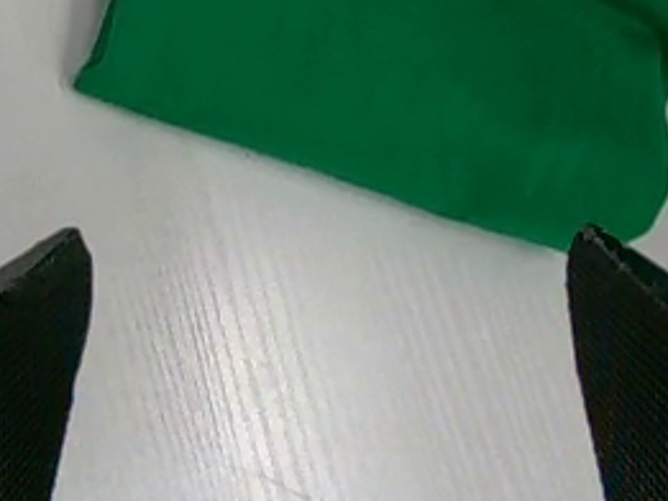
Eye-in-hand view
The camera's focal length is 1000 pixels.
### distance camera the spot at pixel (564, 226)
Close to 31.5 cm.

### distance camera the spot at pixel (339, 466)
Close to 28.6 cm.

### distance camera the spot at pixel (374, 469)
Close to 29.1 cm.

### distance camera the spot at pixel (582, 440)
Close to 32.5 cm.

### distance camera the spot at pixel (500, 246)
Close to 31.9 cm.

### distance camera the spot at pixel (525, 461)
Close to 31.4 cm.

### Would you say the spot at pixel (88, 392) lies more than 48 cm from where the camera is?
No.

### what's the real distance the spot at pixel (339, 466) to the spot at pixel (564, 226)
About 10.1 cm, straight-line.

